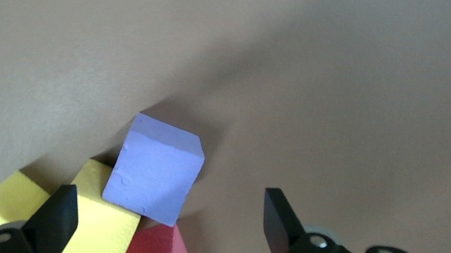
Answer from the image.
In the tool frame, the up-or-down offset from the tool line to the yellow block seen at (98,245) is six centimetres down.
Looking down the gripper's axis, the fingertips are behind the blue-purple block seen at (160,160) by seven centimetres.
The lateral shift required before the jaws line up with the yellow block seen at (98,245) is six centimetres to the left.
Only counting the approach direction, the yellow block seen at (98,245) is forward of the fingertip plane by seven centimetres.
